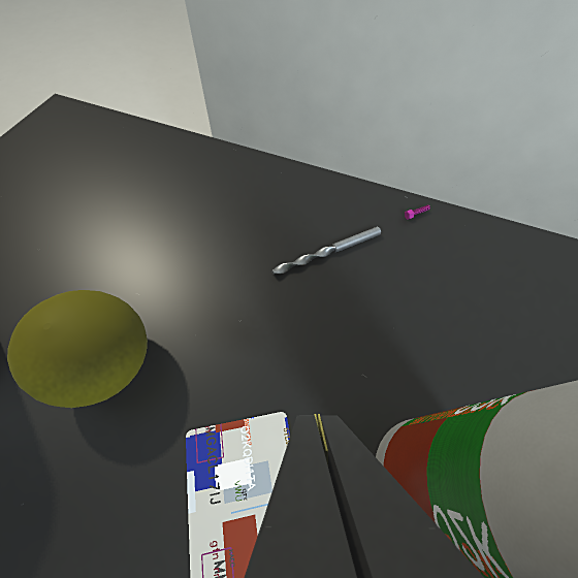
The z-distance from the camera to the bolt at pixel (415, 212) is nine inches.
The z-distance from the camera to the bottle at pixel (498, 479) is three inches.
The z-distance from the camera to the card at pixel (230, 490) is six inches.
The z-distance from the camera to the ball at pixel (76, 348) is five inches.
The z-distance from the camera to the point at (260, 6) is sixteen inches.
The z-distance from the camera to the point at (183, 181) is ten inches.
